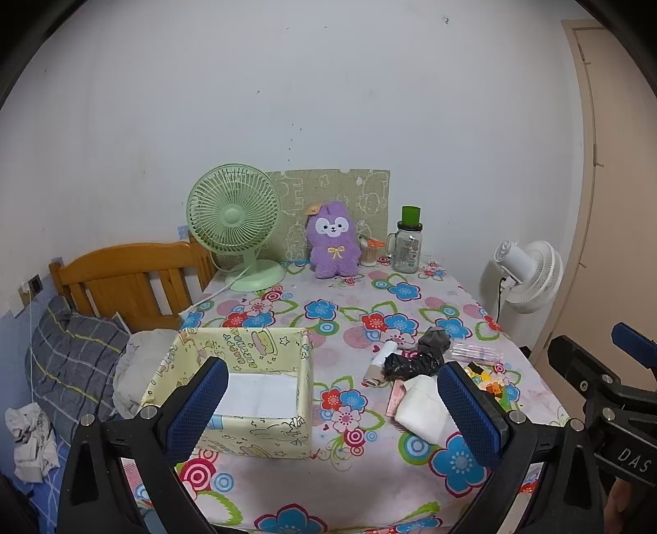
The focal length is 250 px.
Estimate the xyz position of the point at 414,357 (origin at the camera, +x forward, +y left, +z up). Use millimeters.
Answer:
(417, -147, -124)

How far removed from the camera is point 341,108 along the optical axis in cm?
60.3

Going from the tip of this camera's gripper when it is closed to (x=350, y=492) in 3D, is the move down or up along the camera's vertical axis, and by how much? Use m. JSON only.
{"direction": "down", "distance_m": 0.204}

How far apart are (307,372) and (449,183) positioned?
0.768 m

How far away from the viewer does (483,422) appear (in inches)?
2.43

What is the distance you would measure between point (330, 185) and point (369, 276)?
0.298m

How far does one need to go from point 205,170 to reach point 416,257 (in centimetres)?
68.5

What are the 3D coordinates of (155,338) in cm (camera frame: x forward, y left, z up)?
(58.9, 50.7, -14.7)

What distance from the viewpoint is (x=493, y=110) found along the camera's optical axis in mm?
598

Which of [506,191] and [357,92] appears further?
[506,191]

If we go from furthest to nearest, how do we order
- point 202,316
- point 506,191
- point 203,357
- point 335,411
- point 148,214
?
point 506,191, point 148,214, point 202,316, point 203,357, point 335,411

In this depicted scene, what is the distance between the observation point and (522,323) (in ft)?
3.614

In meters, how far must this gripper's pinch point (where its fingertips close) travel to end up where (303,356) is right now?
0.180

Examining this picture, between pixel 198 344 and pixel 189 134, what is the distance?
0.639 meters

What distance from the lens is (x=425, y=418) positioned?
0.280 m

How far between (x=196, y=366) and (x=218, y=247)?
0.301 meters

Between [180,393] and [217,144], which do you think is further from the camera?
[217,144]

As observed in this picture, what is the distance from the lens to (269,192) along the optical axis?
1.717 ft

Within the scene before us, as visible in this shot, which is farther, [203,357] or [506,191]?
[506,191]

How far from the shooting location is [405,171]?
0.712 meters

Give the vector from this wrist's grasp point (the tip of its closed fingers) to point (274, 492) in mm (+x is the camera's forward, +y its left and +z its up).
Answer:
(88, 67, -207)

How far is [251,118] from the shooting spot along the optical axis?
0.587 meters

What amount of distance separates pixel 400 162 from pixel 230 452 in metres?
0.818

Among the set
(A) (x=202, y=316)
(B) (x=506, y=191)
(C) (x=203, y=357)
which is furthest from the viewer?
(B) (x=506, y=191)

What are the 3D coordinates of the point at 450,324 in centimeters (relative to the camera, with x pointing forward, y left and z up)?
(49.9, -25.8, -8.0)

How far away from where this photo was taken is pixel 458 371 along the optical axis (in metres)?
0.091

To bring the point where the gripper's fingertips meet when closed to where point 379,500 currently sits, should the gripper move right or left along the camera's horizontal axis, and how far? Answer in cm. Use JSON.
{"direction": "right", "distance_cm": 5.6}
